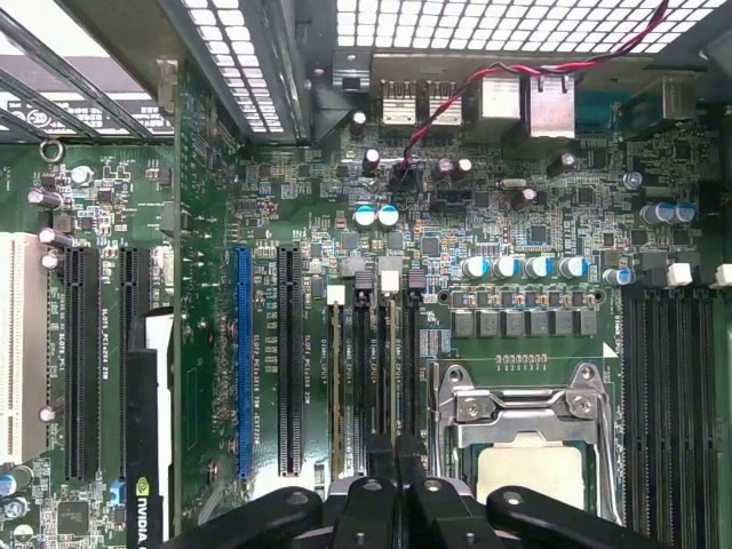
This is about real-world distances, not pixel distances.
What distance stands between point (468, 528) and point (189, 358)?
0.079m

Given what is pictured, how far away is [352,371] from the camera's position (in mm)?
184

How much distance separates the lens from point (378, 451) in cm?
14.2

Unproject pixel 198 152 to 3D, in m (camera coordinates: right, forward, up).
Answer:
(-0.047, 0.128, 0.036)

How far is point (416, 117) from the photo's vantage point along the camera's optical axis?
17.7 centimetres

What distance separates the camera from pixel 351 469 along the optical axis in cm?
17.7

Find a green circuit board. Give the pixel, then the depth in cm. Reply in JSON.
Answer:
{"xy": [287, 195], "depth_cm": 18.6}

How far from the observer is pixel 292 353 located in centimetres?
18.2

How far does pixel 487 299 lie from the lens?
18.8 cm

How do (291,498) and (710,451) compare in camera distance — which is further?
(710,451)

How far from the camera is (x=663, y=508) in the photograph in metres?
0.188

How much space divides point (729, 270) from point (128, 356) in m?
0.213

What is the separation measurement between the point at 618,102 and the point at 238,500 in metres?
0.221

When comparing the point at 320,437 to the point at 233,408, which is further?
the point at 320,437

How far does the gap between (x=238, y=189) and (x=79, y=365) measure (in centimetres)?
9.1

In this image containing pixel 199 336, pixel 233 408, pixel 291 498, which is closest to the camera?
pixel 291 498

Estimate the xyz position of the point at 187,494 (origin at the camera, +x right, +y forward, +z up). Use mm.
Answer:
(-46, 117, -56)

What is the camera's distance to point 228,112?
155 millimetres
